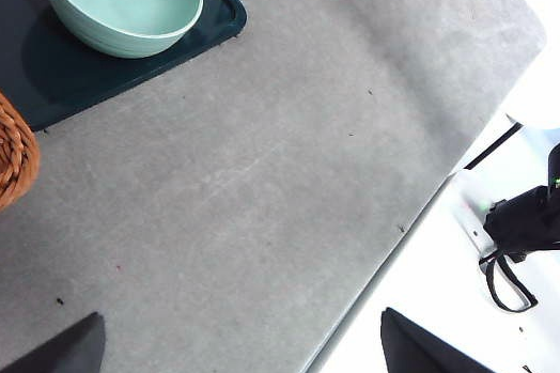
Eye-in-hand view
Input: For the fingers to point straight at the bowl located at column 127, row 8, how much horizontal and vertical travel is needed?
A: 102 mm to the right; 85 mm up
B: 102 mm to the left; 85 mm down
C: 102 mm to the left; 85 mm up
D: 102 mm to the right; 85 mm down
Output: C
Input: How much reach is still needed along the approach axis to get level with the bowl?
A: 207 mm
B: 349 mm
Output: B
